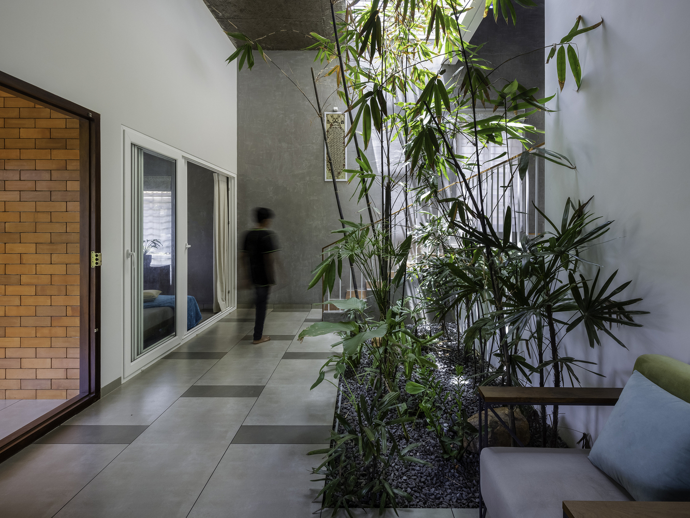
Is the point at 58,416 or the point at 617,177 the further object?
the point at 58,416

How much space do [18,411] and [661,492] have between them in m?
3.66

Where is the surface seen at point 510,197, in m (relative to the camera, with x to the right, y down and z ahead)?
(1.44, -0.53, 3.31)

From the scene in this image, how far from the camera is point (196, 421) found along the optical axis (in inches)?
106

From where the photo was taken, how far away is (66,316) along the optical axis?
2.97 m

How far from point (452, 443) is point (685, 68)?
6.66 feet

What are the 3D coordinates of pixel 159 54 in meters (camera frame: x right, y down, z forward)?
(-1.84, -2.04, 3.95)

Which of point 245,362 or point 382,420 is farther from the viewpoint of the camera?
point 245,362

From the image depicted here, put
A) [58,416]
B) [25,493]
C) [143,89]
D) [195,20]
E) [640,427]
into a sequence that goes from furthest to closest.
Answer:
1. [195,20]
2. [143,89]
3. [58,416]
4. [25,493]
5. [640,427]

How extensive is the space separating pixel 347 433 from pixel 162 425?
142cm

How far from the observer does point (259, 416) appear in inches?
109

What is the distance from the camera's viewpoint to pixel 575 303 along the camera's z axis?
183 centimetres

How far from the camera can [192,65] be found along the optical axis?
189 inches

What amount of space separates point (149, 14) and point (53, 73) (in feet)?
5.24

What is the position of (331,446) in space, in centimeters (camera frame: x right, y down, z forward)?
(-8, 109, 227)

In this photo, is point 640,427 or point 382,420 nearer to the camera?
point 640,427

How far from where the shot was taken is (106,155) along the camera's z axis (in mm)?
3109

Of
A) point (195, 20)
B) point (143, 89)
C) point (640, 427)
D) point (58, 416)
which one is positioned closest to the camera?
point (640, 427)

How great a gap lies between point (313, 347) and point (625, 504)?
370 centimetres

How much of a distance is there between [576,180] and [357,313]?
2.62 meters

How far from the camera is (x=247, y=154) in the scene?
6849 millimetres

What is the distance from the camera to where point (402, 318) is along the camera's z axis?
2349 millimetres

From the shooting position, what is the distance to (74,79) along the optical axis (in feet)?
9.10
